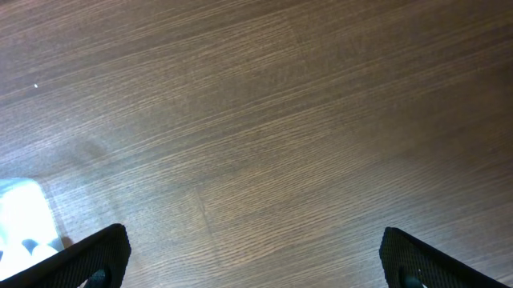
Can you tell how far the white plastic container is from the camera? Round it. 12 inches
